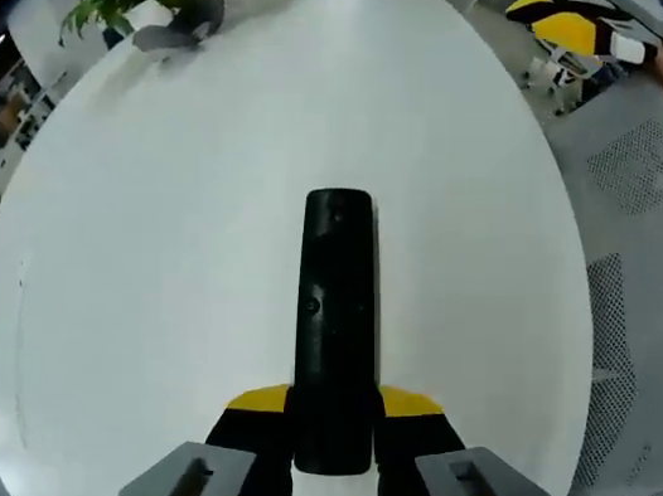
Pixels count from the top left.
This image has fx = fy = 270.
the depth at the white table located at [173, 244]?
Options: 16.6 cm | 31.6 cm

16.6 cm

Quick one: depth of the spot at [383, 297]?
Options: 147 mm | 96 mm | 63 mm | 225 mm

147 mm

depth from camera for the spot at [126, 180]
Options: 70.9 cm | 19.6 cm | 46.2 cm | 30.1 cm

19.6 cm

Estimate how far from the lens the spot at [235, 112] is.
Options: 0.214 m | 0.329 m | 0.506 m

0.214 m

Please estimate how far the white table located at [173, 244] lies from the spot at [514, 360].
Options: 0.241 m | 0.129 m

0.241 m

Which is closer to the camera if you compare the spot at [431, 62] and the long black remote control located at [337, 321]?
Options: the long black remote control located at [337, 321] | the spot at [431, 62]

the long black remote control located at [337, 321]

